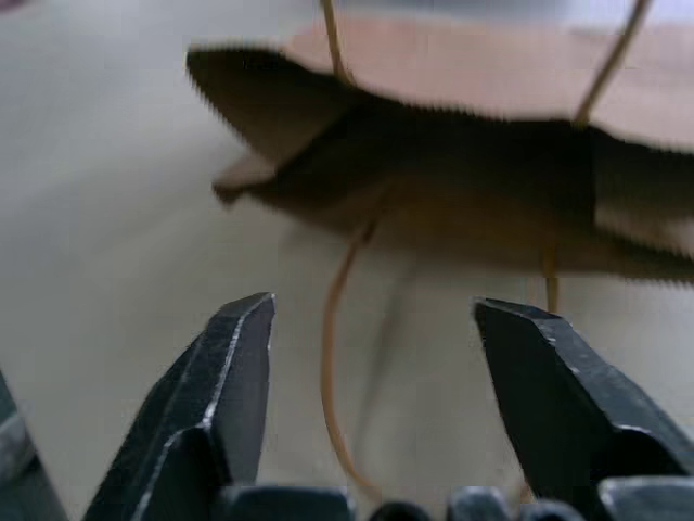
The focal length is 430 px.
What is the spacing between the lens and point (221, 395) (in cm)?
6.3

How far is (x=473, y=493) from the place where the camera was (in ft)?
0.18

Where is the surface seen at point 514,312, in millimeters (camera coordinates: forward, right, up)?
(85, 35, -10)

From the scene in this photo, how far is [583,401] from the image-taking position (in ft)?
0.21

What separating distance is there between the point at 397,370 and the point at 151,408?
95 mm

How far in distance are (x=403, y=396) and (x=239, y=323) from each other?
0.08 metres

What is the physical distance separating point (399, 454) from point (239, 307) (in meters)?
0.07

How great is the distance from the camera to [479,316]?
0.10m

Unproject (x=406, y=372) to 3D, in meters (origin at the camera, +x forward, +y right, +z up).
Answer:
(0.142, 0.021, -0.037)

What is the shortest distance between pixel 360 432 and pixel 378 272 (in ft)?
0.20

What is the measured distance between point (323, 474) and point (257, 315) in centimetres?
6.7

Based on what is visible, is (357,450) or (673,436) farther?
(357,450)

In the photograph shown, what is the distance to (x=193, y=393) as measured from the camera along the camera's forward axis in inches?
2.47

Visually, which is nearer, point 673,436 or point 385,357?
point 673,436

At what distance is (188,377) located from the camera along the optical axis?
65 mm

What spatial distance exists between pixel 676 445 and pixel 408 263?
118 millimetres

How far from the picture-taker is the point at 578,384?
0.06 meters

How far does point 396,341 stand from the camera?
0.15 metres

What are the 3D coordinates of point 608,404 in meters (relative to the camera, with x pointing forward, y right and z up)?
(0.061, 0.038, -0.021)

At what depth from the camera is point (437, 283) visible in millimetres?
164
